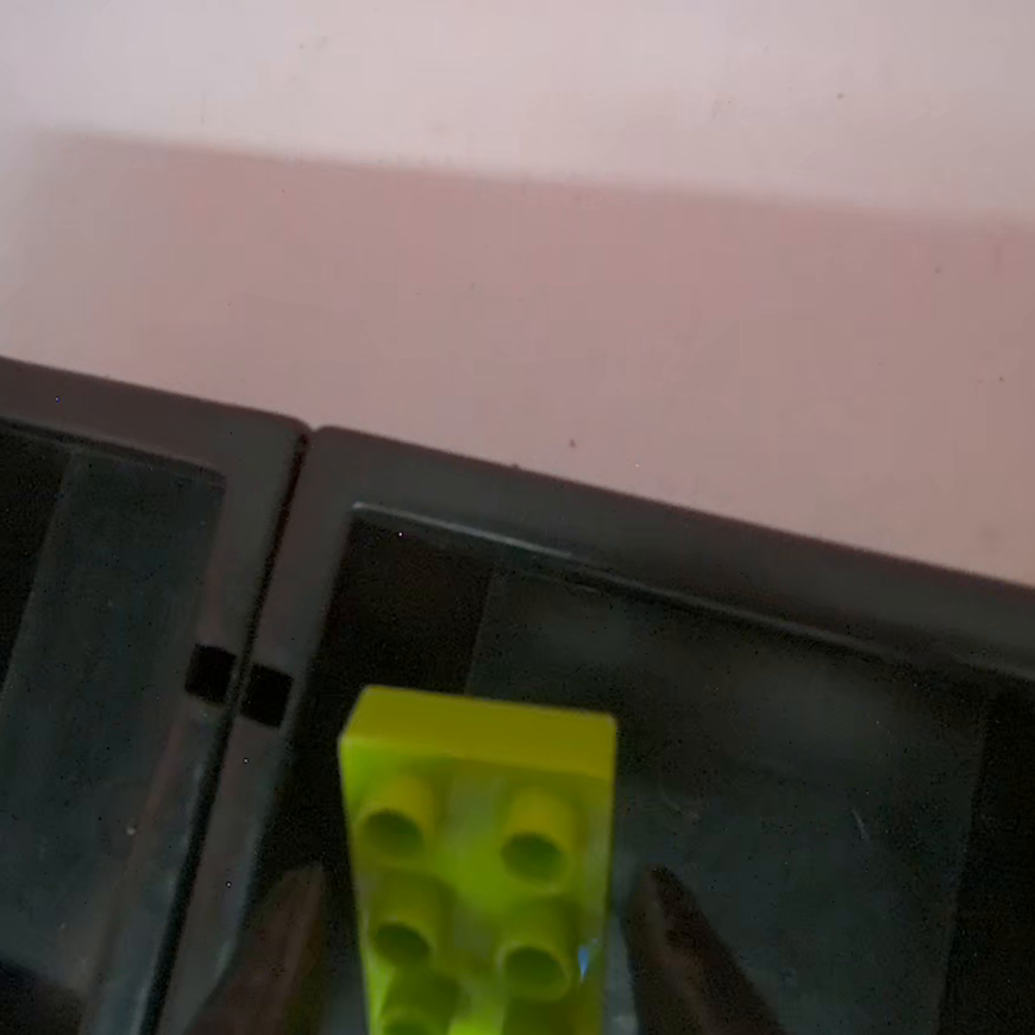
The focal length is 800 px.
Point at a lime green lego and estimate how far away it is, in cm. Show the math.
Pixel: (476, 782)
Edge pixels: (360, 922), (604, 934)
Span in the image = sqrt((604 - 360)^2 + (934 - 922)^2) = 244 px
Physical span ≈ 2.8 cm
Depth = focal length * physical span / span in the image = 800 * 2.8 / 244 = 9.2 cm
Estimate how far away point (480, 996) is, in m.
0.097
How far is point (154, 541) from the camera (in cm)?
20.4
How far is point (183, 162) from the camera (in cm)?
22.9
